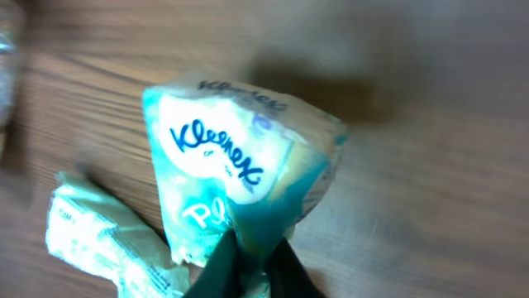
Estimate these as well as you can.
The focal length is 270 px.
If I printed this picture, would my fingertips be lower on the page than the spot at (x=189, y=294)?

no

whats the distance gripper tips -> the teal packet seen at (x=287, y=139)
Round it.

around 5 centimeters

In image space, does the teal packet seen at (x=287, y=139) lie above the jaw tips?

yes

